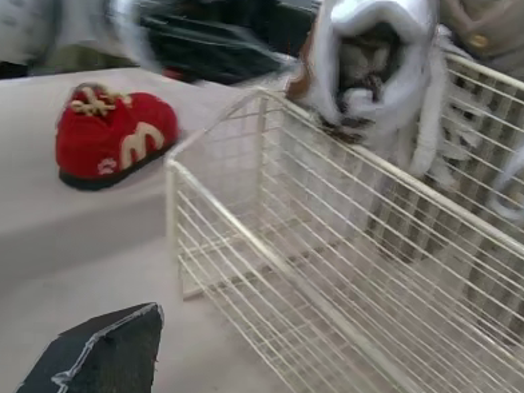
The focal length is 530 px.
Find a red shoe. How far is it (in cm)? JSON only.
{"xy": [111, 134], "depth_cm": 42.6}
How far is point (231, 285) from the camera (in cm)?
35.1
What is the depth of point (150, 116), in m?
0.455
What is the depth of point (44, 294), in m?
0.329
